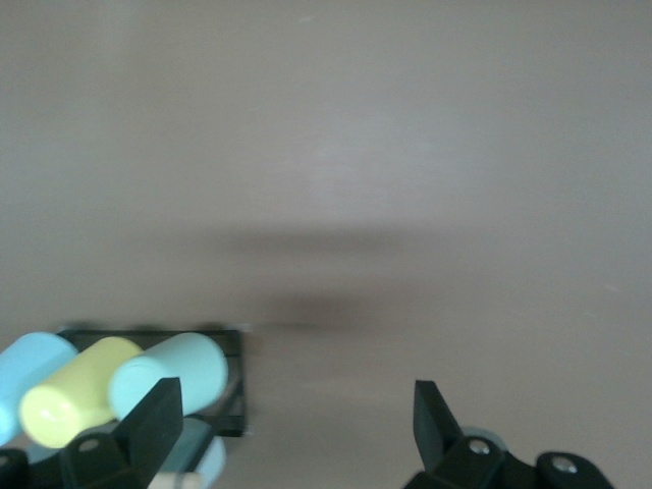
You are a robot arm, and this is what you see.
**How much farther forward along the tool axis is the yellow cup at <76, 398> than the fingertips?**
around 151 mm

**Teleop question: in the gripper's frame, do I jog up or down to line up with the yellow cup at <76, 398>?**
down

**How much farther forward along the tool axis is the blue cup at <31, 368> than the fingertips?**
around 182 mm

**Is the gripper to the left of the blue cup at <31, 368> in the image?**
no

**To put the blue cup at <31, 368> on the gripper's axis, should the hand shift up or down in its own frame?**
down

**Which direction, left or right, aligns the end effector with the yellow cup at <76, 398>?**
left

